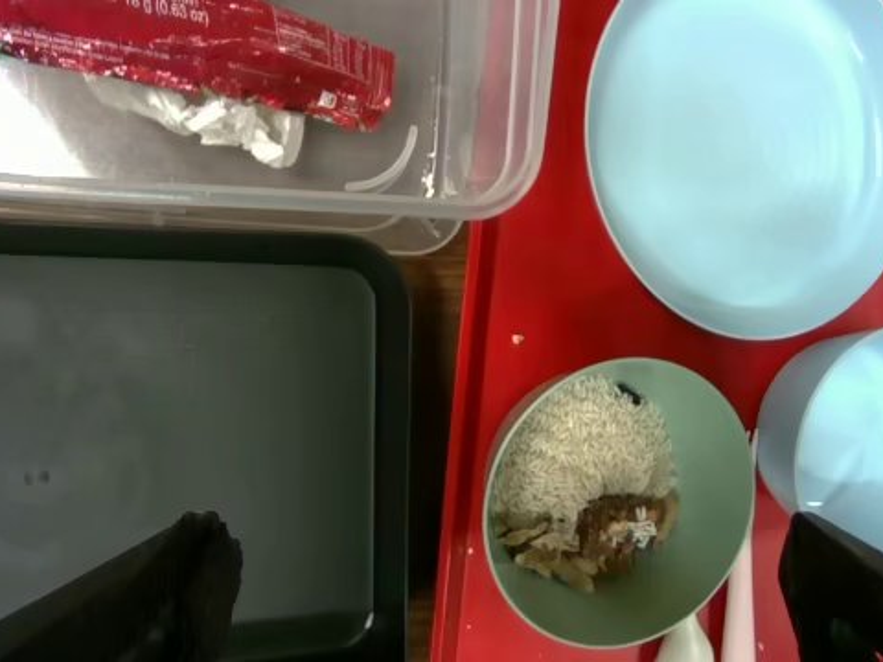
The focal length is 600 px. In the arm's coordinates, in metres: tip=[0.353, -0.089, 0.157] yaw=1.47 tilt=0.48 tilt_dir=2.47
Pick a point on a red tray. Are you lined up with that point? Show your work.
Red tray: pixel (556, 295)
Where the gripper would land: (412, 406)
Error right in the image ≈ 0.068 m
Error up in the image ≈ 0.041 m
Image right, in the arm's axes = (cos(yaw), sin(yaw)) = (cos(1.47), sin(1.47)) = (0.101, 0.995)
Image up, in the arm's axes = (-sin(yaw), cos(yaw)) = (-0.995, 0.101)
Move = error right × image right + error up × image up = 0.068 × (0.101, 0.995) + 0.041 × (-0.995, 0.101) = (-0.034, 0.072) m
Target = tip + move = (0.353, -0.089) + (-0.034, 0.072) = (0.319, -0.017) m
Distance to move = √((-0.034)² + 0.072²) = 0.080 m
Lined up (within 0.02 m)? 0.080 ≥ 0.02, so no
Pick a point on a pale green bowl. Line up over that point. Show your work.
Pale green bowl: pixel (646, 600)
Where the gripper would land: (412, 406)
Error right in the image ≈ 0.102 m
Error up in the image ≈ -0.091 m
Image right, in the arm's axes = (cos(yaw), sin(yaw)) = (cos(1.47), sin(1.47)) = (0.101, 0.995)
Image up, in the arm's axes = (-sin(yaw), cos(yaw)) = (-0.995, 0.101)
Move = error right × image right + error up × image up = 0.102 × (0.101, 0.995) + (-0.091) × (-0.995, 0.101) = (0.101, 0.092) m
Target = tip + move = (0.353, -0.089) + (0.101, 0.092) = (0.454, 0.003) m
Distance to move = √(0.101² + 0.092²) = 0.137 m
Lined up before moving (within 0.02 m)? 0.137 ≥ 0.02, so no
